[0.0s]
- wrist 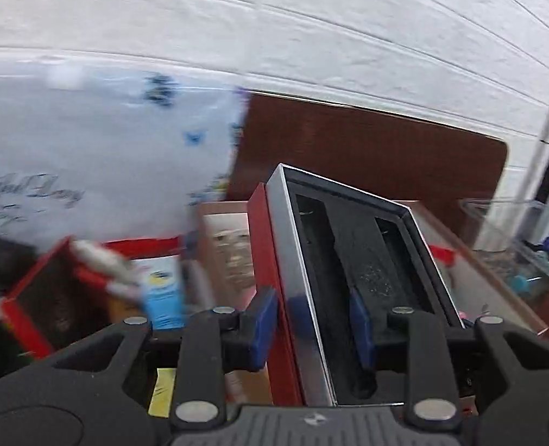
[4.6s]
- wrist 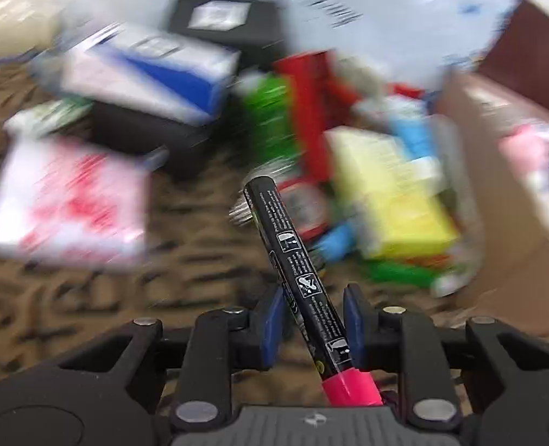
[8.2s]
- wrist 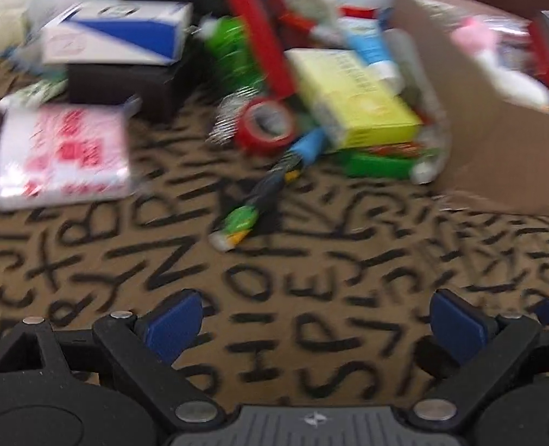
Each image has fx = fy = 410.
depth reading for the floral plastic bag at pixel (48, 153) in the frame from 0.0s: 33.9 cm
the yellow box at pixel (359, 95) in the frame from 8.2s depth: 30.3 cm
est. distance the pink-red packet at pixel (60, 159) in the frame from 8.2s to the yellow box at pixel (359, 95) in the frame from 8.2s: 22.6 cm
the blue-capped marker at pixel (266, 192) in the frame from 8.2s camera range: 27.1 cm
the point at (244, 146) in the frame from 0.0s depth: 42.0 cm
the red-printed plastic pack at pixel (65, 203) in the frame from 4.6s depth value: 21.7 cm
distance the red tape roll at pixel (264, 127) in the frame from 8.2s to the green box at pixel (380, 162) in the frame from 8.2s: 9.8 cm
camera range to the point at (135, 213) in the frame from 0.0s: 40.7 cm
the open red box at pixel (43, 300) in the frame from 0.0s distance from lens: 29.9 cm
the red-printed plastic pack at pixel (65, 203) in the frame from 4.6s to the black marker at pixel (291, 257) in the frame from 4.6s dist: 14.9 cm
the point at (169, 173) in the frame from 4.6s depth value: 29.7 cm
